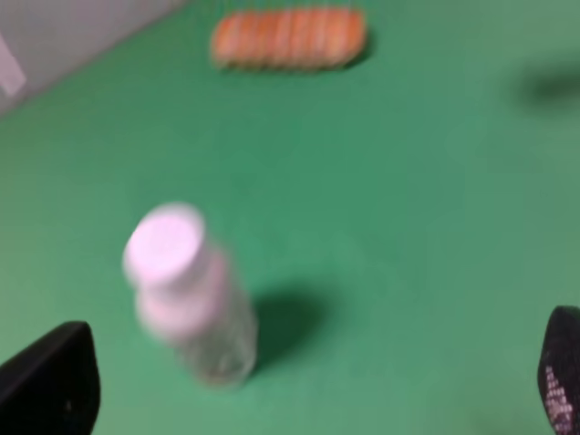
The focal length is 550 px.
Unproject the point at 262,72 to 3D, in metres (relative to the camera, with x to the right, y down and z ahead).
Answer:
(-0.026, -0.137, 0.522)

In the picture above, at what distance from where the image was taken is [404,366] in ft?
1.110

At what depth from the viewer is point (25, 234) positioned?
450 millimetres

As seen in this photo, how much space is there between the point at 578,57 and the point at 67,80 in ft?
1.575

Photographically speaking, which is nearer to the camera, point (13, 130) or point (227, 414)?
point (227, 414)

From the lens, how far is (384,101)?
18.43 inches

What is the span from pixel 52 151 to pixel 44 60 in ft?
0.441

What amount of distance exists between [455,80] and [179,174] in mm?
244

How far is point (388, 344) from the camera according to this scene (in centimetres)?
34.8

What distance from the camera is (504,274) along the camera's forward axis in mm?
360

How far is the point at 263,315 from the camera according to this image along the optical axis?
0.376m

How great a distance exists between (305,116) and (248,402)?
243 mm

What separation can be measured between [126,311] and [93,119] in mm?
215

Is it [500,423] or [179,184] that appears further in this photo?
[179,184]

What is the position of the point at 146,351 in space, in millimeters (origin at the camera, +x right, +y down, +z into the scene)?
(-97, 90, 376)

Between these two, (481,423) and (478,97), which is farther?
(478,97)

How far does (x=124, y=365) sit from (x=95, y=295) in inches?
2.45

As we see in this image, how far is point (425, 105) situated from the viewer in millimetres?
457

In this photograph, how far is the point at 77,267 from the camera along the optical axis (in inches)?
16.69

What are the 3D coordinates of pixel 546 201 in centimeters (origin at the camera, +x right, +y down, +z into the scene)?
(17.6, -1.1, 38.4)

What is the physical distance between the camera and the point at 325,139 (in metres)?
0.455
